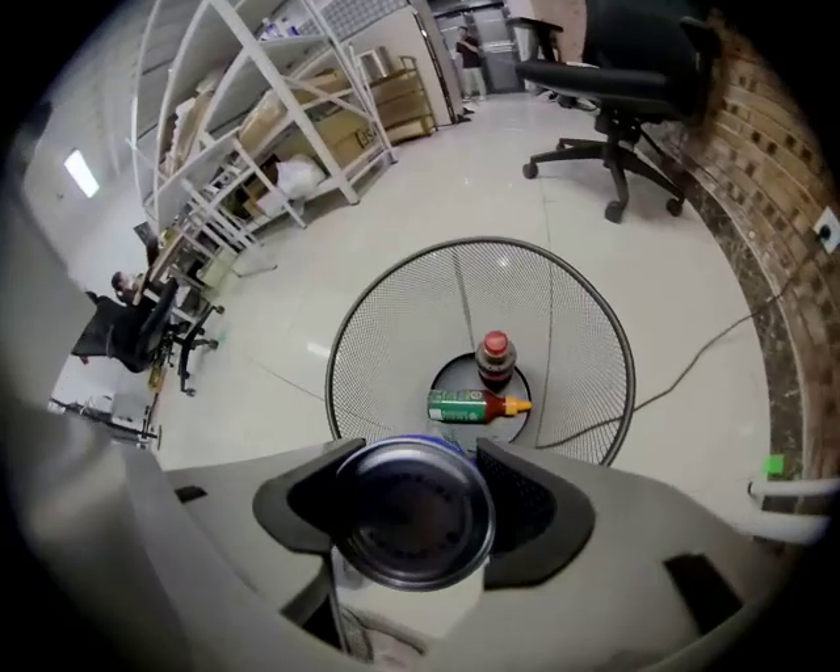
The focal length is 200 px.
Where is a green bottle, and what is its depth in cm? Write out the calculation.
Pixel: (466, 407)
Opposite edges: (480, 390), (480, 423)
Apparent span = 423 - 390 = 33 px
True span ≈ 5.7 cm
Depth = focal length * true span / apparent span = 200 * 5.7 / 33 = 34.5 cm
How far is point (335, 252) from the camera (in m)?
0.790
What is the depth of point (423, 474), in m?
0.083
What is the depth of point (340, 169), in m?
0.788
